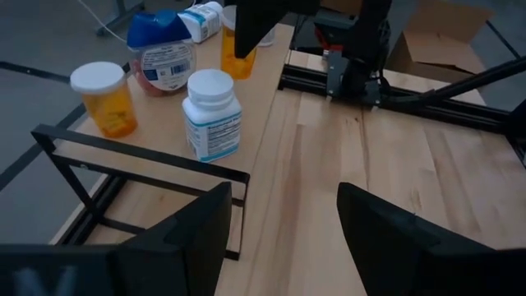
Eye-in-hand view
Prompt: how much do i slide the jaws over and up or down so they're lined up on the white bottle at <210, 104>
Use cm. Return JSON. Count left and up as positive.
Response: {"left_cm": 6, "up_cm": 2}

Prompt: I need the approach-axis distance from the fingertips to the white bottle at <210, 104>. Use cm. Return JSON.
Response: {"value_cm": 13}

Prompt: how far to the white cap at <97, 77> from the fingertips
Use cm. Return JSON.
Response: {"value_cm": 23}

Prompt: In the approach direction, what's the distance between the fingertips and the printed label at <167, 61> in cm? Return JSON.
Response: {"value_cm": 22}

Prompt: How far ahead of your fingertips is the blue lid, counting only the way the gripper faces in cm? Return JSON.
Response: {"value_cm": 21}

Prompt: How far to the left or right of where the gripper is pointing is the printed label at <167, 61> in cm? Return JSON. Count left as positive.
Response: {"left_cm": 12}

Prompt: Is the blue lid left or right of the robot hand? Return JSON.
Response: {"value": "left"}

